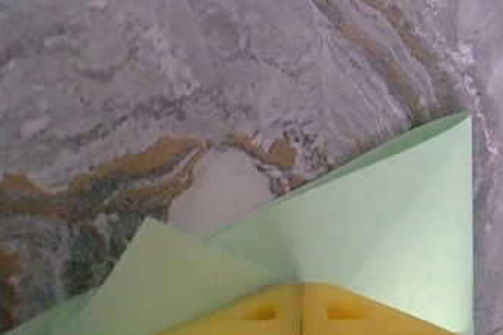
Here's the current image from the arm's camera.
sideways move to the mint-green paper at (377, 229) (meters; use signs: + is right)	0.014
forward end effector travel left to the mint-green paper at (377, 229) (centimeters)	1.3
